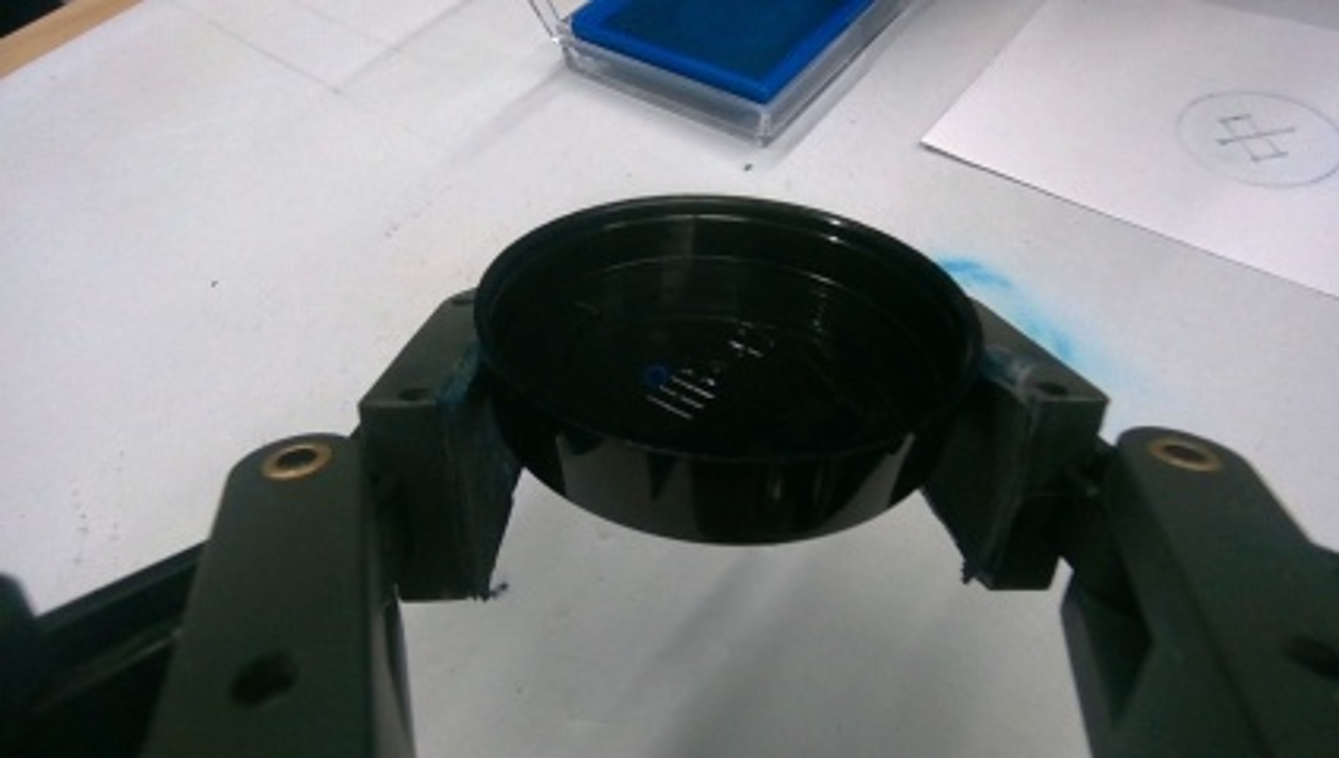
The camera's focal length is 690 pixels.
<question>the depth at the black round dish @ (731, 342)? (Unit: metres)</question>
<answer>about 0.116 metres</answer>
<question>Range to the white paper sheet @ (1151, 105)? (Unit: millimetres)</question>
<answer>about 201 millimetres</answer>
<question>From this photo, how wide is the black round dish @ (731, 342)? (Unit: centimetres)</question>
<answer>about 6.1 centimetres</answer>
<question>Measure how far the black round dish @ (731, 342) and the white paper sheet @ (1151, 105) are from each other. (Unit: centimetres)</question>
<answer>about 17.3 centimetres</answer>
